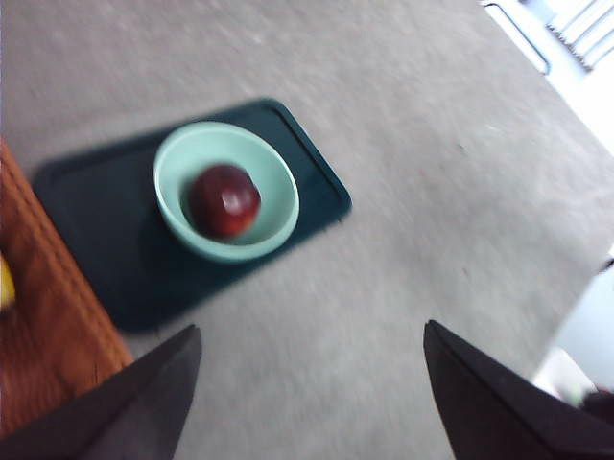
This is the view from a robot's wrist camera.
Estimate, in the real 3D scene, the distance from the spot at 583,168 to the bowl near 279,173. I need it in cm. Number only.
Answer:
60.1
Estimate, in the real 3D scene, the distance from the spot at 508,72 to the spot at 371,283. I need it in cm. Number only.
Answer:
56.2
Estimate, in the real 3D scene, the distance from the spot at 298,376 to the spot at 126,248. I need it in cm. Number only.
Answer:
18.1
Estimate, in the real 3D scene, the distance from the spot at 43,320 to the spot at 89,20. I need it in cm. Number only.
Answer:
32.6
